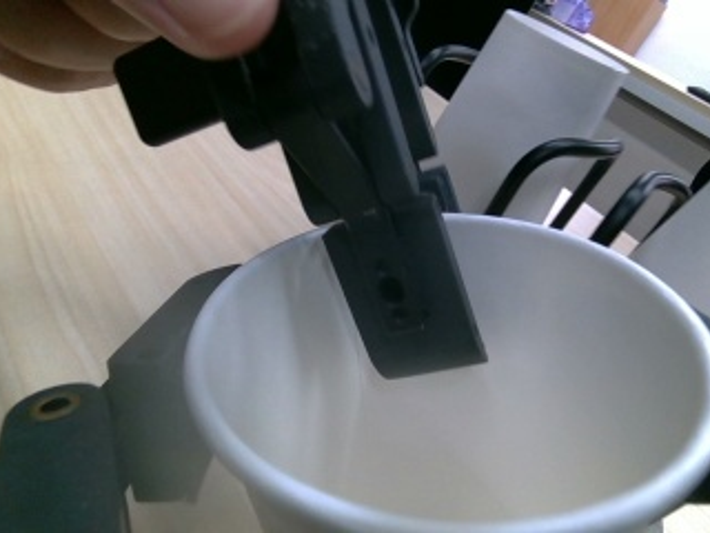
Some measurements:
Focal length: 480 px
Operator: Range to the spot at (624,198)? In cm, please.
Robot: 14.6 cm
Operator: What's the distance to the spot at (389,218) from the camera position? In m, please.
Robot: 0.088 m
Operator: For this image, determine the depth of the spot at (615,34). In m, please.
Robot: 3.897 m
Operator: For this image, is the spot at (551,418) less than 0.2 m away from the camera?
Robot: yes
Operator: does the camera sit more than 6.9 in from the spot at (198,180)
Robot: yes
